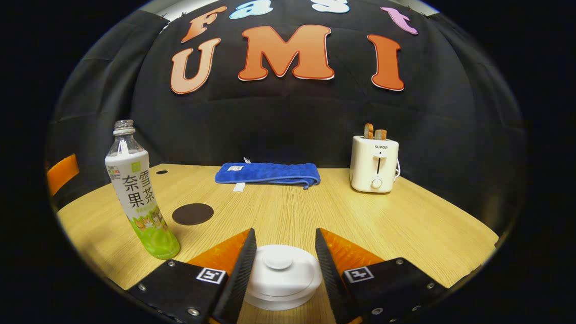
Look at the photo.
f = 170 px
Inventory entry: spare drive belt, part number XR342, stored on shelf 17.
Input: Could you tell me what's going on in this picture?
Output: A gripper's two fingers reach over a wooden table holding a white lidded object, a bottled drink, a blue towel and a toaster, with colorful letters on a black backdrop behind.
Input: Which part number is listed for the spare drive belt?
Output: The spare drive belt's part number is XR342.
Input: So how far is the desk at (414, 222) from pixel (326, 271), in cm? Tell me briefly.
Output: Straight line: 29.1 cm.
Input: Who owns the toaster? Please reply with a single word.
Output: Unknown
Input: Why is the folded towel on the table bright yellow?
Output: The towel is actually blue, not yellow.
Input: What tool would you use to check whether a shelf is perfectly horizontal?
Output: A spirit level
